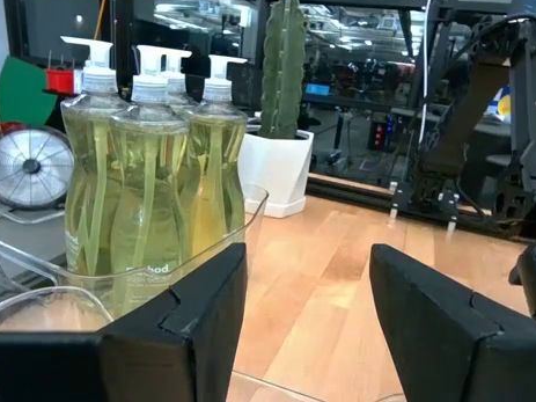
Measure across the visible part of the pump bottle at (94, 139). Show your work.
Physical size ≈ 20.7 cm
Edge pixels: (94, 41), (94, 273)
Apparent size = 273 − 41 = 232 px
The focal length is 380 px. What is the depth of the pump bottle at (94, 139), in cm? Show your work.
Depth = focal length × physical size ÷ apparent size = 380 × 20.7 ÷ 232 = 33.9 cm
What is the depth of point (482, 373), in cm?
5.7
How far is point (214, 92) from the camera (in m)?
0.364
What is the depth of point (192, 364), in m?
0.062
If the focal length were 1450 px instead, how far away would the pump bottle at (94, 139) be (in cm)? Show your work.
Depth = focal length × physical size ÷ apparent size = 1450 × 20.7 ÷ 232 = 129.4 cm
